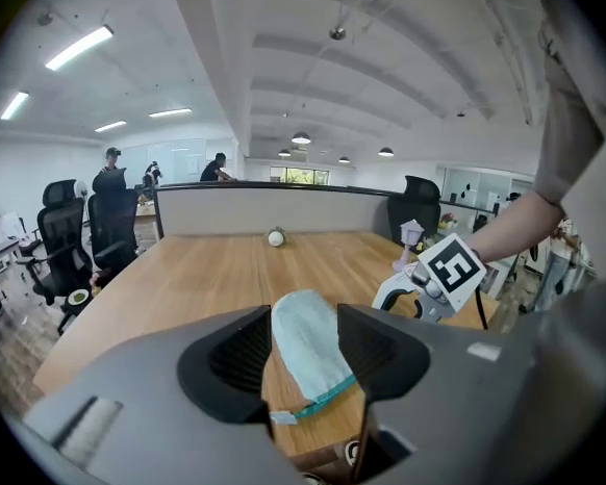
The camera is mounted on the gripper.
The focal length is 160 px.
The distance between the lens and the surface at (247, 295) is 15 in.
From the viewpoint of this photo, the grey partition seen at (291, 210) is 33 in away.
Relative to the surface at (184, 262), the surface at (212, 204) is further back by 9 in.
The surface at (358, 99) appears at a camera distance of 129 in.
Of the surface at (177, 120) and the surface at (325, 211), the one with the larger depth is the surface at (177, 120).
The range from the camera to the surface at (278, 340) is 10 in.
